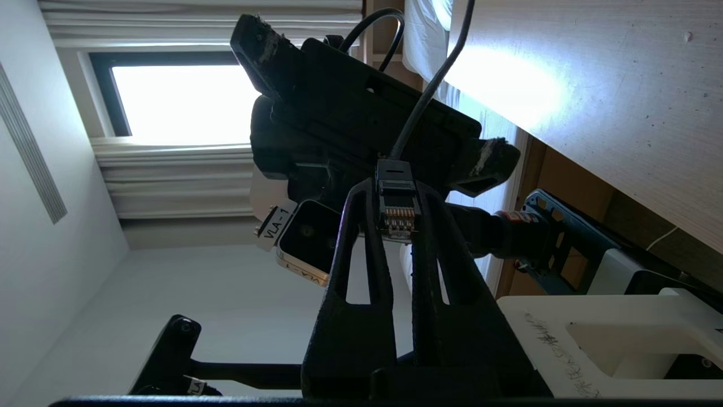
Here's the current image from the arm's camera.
Of the two, the spot at pixel (692, 176) and the spot at pixel (508, 57), which one is farther back?
1: the spot at pixel (508, 57)
2: the spot at pixel (692, 176)
Answer:
1
Please report the distance between the lens and the spot at pixel (200, 91).
1: 2.8 feet
2: 7.5 feet
3: 4.6 feet
4: 12.1 feet
Answer:
2
Which is the more distant of the spot at pixel (110, 294) and the spot at pixel (394, 175)?
1: the spot at pixel (394, 175)
2: the spot at pixel (110, 294)
Answer:
2
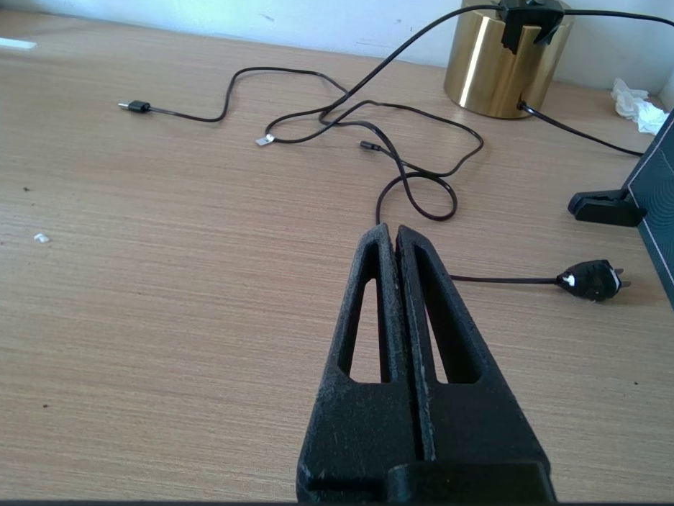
Of the two, the spot at pixel (435, 108) and the spot at pixel (58, 142), which one is farther back?
1: the spot at pixel (435, 108)
2: the spot at pixel (58, 142)
Answer:
1
Please report the distance between the lens and the spot at pixel (43, 309).
1: 1.0 feet
2: 2.2 feet
3: 4.8 feet
Answer:
1
Which is the more distant of the spot at pixel (551, 248) and the spot at pixel (134, 294)?
1: the spot at pixel (551, 248)
2: the spot at pixel (134, 294)
Answer:
1
